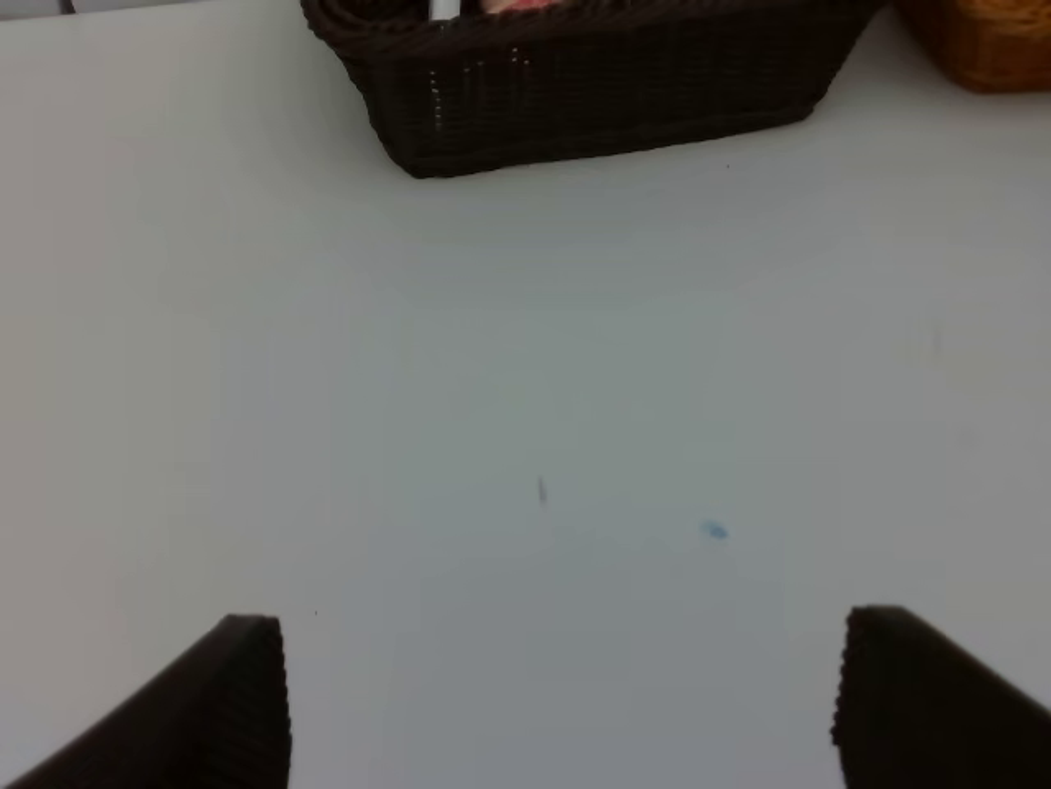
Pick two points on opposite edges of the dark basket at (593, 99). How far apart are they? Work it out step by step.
Real size ~ 24.9 cm
Edge pixels: (358, 89), (826, 89)
Size in the image = 826 - 358 = 468 px
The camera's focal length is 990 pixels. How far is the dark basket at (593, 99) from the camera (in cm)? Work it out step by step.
Distance from the camera = focal length * real size / size in the image = 990 * 24.9 / 468 = 52.7 cm
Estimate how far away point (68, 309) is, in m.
0.48
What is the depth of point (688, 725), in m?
0.36
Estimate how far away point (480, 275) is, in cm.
50.1
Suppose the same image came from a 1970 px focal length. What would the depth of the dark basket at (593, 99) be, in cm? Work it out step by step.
Distance from the camera = focal length * real size / size in the image = 1970 * 24.9 / 468 = 104.8 cm
